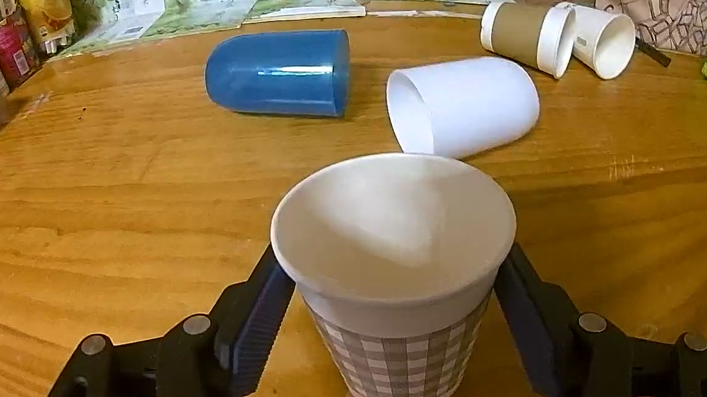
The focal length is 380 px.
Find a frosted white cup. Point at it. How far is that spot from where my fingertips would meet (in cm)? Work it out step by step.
Where the fingertips would meet: at (389, 250), depth ≈ 13.1 cm
Frosted white cup: at (457, 110), depth ≈ 22.3 cm
Ahead = object depth - fingertip depth = 22.3 - 13.1 = 9.2 cm
Right of the fingertips ≈ 4.0 cm
Down from the fingertips ≈ -5.9 cm
Straight-line distance = √(ahead² + right² + down²) = √(9.2² + 4.0² + (-5.9)²) = 11.6 cm
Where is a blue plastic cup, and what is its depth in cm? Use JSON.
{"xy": [285, 71], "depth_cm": 24.7}
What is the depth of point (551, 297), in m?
0.083
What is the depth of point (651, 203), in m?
0.225
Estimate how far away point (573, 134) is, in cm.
27.8
